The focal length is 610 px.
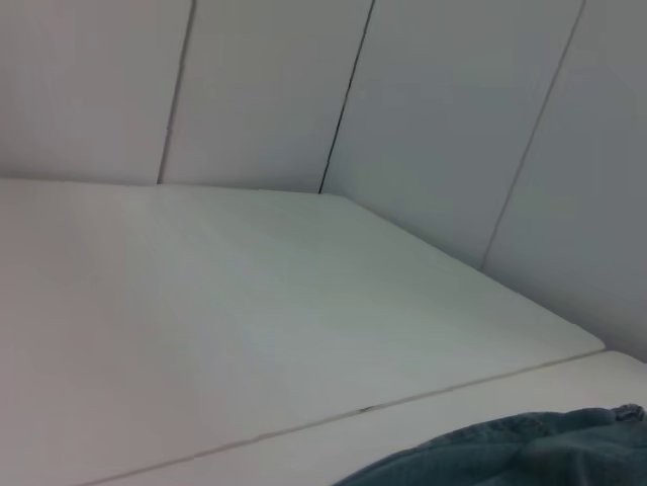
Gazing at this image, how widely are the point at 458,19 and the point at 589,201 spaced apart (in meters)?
0.377

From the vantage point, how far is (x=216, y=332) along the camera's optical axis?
582 mm

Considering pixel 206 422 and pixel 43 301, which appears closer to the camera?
pixel 206 422

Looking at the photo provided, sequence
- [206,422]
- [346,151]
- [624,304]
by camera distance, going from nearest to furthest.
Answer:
[206,422] < [624,304] < [346,151]

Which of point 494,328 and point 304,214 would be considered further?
point 304,214

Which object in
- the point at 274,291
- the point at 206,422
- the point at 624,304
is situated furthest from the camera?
the point at 624,304

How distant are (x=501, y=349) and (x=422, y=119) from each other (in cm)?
50.5

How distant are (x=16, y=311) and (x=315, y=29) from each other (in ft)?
2.420

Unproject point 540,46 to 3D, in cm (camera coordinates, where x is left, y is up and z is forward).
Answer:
(-33.9, 30.4, 94.3)

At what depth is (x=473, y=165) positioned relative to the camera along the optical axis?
1028mm

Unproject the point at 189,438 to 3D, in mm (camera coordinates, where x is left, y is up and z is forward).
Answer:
(88, -133, 430)

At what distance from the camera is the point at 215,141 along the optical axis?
40.46 inches

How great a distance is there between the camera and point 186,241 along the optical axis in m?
0.784

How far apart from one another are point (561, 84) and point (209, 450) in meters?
0.763

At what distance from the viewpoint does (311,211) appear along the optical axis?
1.082m

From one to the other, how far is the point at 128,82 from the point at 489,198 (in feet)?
1.923

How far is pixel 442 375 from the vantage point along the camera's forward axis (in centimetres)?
62.4

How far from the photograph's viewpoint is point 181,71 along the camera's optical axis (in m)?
0.939

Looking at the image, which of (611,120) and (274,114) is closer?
(611,120)

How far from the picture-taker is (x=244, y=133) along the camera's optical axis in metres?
1.059

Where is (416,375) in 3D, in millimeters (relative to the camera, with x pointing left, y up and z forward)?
(-98, -127, 609)

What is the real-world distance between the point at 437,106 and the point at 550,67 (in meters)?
0.200

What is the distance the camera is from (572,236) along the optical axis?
3.006ft
